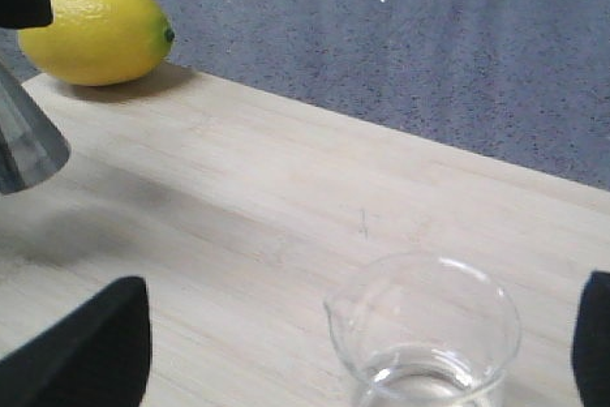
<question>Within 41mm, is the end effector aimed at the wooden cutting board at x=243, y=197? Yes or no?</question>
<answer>no</answer>
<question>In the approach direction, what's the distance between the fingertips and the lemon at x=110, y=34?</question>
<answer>25.3cm</answer>
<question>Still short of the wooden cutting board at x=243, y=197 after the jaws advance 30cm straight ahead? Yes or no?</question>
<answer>no</answer>
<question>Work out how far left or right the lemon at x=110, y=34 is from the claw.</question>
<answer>14.1cm to the left</answer>
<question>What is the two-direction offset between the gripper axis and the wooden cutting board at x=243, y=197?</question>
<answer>6.0cm to the left; 5.9cm down</answer>
